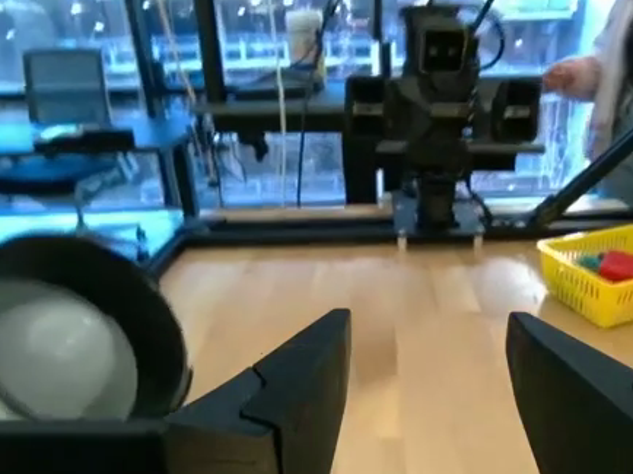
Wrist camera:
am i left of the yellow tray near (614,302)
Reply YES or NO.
YES
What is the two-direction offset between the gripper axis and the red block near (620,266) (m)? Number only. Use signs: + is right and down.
(0.234, 0.128)
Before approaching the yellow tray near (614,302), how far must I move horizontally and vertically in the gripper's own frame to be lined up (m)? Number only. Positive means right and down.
(0.207, 0.144)
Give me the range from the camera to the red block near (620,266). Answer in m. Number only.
0.487
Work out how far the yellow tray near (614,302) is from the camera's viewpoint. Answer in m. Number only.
0.445
